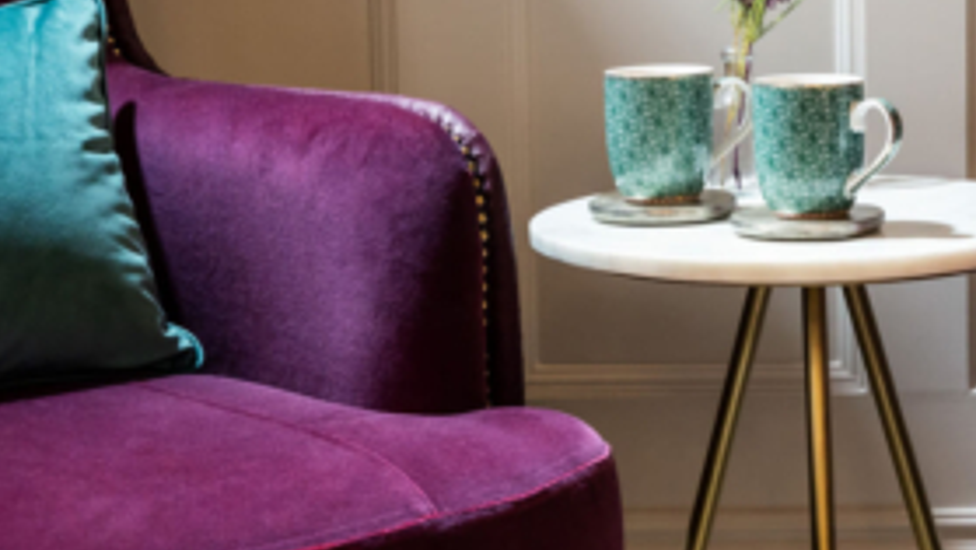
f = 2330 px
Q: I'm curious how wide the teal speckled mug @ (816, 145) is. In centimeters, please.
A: 10.3 centimeters
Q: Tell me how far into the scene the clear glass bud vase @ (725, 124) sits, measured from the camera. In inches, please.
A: 77.5 inches
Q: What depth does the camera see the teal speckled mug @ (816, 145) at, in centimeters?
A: 169.3 centimeters
